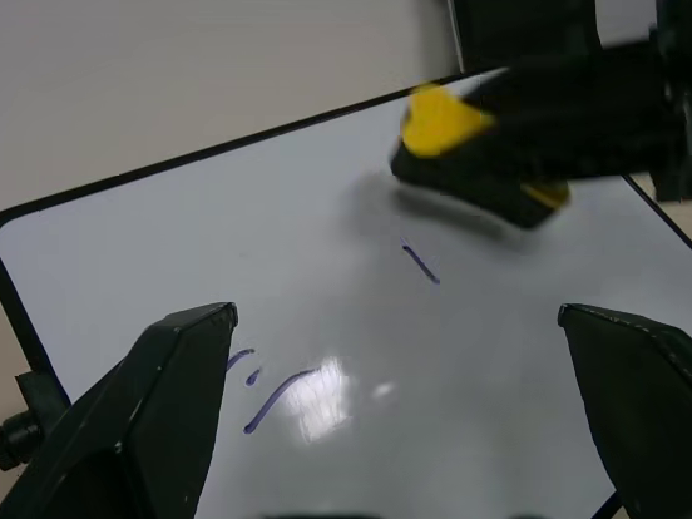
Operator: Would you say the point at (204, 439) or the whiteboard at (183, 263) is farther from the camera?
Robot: the whiteboard at (183, 263)
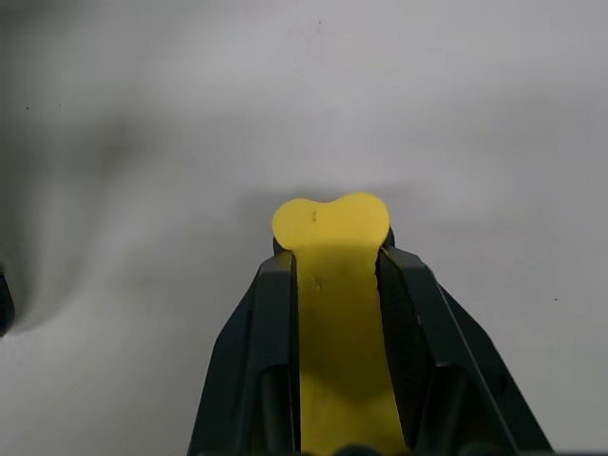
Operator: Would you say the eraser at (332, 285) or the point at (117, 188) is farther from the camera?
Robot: the point at (117, 188)
